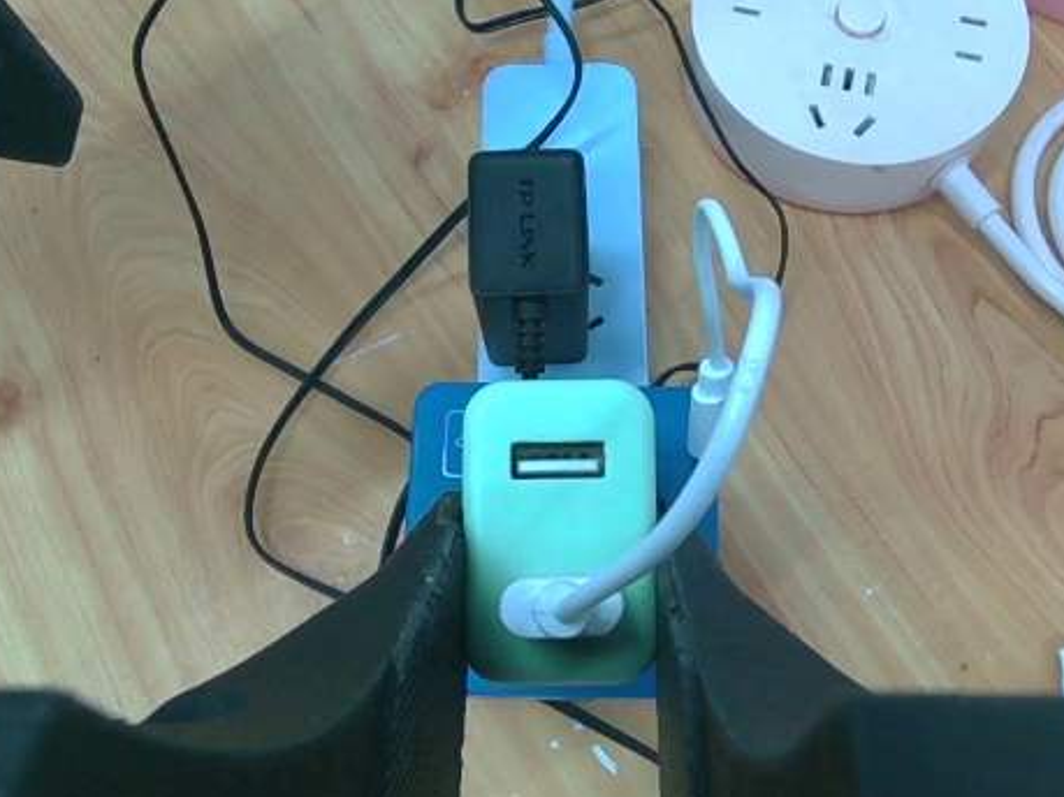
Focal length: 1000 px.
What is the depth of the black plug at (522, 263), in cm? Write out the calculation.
Real size: about 2.5 cm
Edges: (468, 265), (586, 261)
Apparent size = sqrt((586 - 468)^2 + (265 - 261)^2) = 118 px
Distance = focal length * real size / apparent size = 1000 * 2.5 / 118 = 21.2 cm
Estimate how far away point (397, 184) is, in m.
0.308
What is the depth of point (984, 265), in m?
0.301
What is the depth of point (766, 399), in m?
0.287
